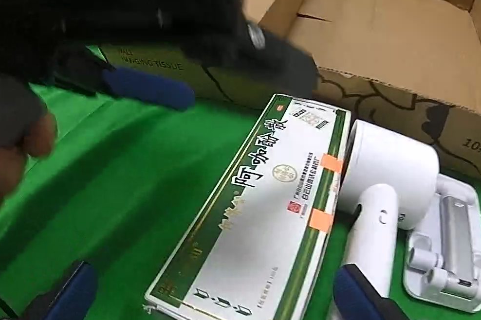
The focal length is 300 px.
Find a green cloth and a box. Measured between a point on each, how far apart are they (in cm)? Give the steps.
Green cloth: pixel (131, 171), depth: about 20.0 cm
Box: pixel (236, 283), depth: about 10.6 cm
Gap across the image: about 7.9 cm
Depth gap = 20.0 - 10.6 = 9.4 cm
Straight-line distance = sqrt(gap across the image^2 + depth gap^2) = sqrt(7.9^2 + 9.4^2) = 12.3 cm
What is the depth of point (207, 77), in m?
0.225
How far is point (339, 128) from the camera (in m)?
0.163
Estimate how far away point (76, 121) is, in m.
0.245
